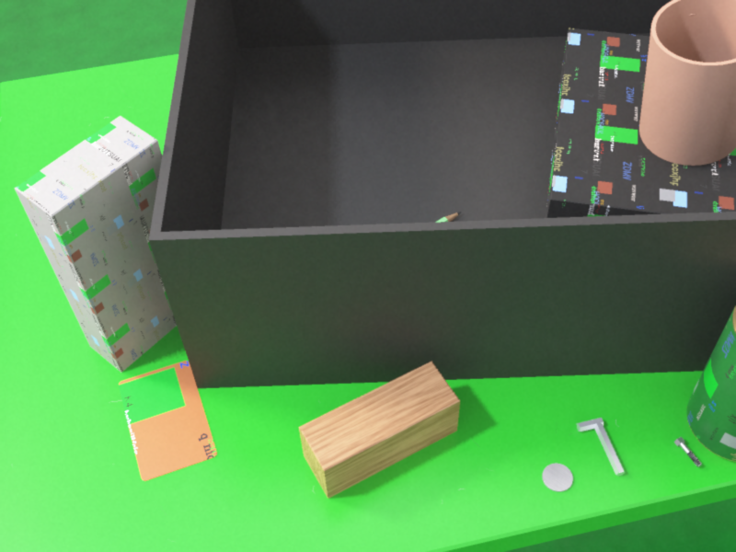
The mug at pixel (689, 89) sits 0.669 m from the camera.
Measured from the camera, the bolt at pixel (687, 451) is 0.629 m away.
The photo places the block at pixel (379, 429) at a depth of 0.602 m.
